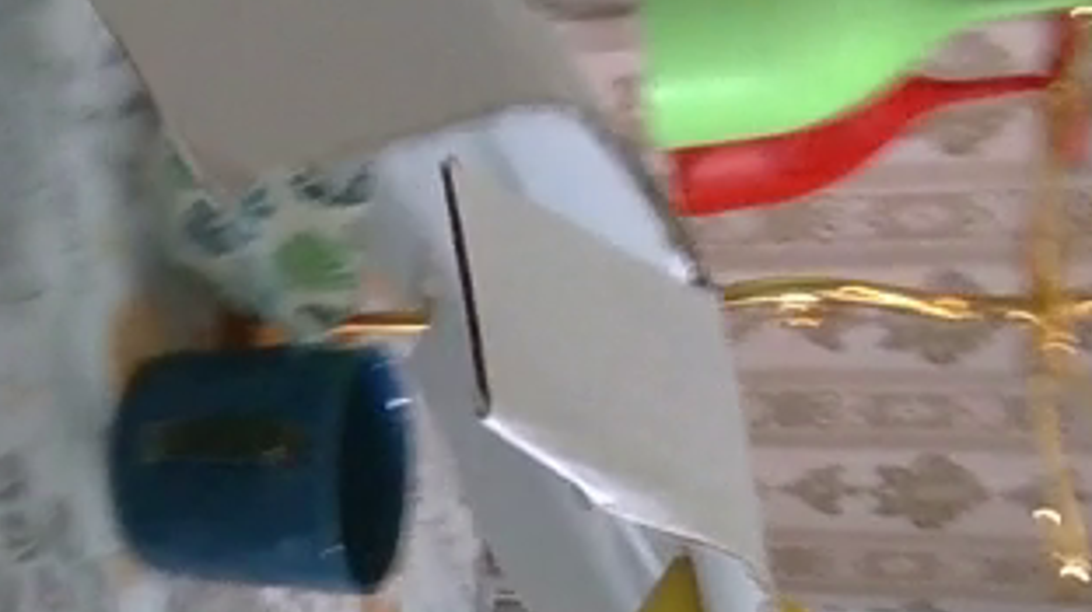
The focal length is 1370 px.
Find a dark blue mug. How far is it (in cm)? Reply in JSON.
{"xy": [260, 466], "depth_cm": 44.8}
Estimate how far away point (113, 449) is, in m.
0.475
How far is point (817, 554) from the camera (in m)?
0.917
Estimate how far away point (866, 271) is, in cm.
74.1
